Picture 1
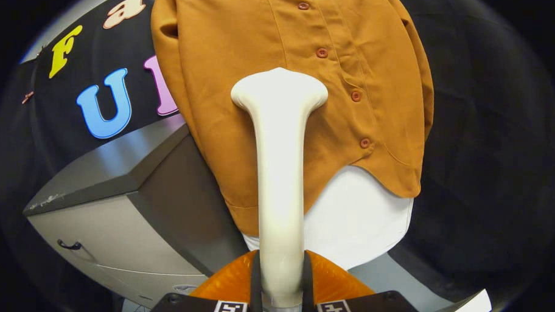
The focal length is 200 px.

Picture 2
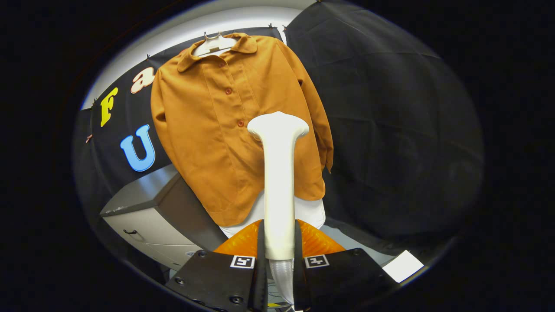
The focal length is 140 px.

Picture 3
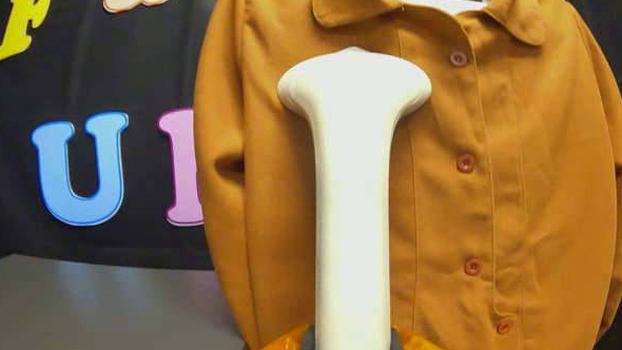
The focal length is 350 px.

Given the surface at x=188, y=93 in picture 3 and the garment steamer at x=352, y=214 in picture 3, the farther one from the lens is the surface at x=188, y=93 in picture 3.
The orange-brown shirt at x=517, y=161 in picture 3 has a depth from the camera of 25.4cm.
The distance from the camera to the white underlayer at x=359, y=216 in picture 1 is 32.4cm.
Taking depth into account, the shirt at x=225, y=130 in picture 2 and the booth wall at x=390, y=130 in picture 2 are 62.9cm apart.
